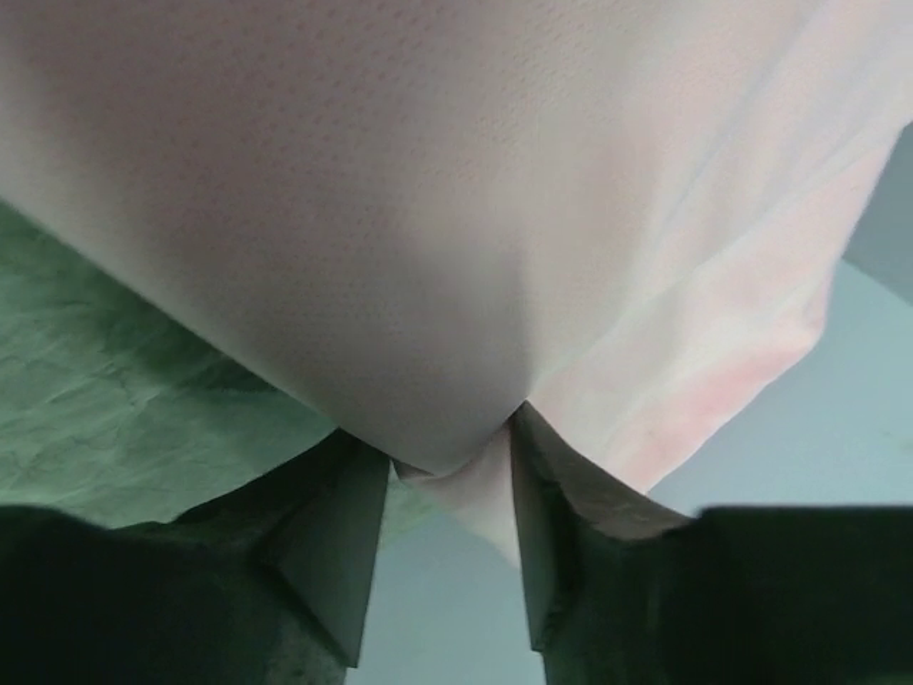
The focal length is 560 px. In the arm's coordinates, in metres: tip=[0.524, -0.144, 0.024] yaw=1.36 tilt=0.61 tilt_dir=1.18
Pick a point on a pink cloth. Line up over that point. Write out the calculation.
Pink cloth: pixel (438, 213)
Spot straight below the gripper: (447, 409)
Error right in the image ≈ -0.005 m
Error up in the image ≈ 0.080 m
Image right, in the arm's axes = (cos(yaw), sin(yaw)) = (cos(1.36), sin(1.36)) = (0.209, 0.978)
Image up, in the arm's axes = (-sin(yaw), cos(yaw)) = (-0.978, 0.209)
Move = error right * image right + error up * image up = -0.005 * (0.209, 0.978) + 0.080 * (-0.978, 0.209) = (-0.079, 0.012) m
Target = tip + move = (0.524, -0.144) + (-0.079, 0.012) = (0.445, -0.132) m
Distance to move = sqrt((-0.079)^2 + 0.012^2) = 0.080 m
Lined up already (within 0.02 m)? 0.080 >= 0.02, so no
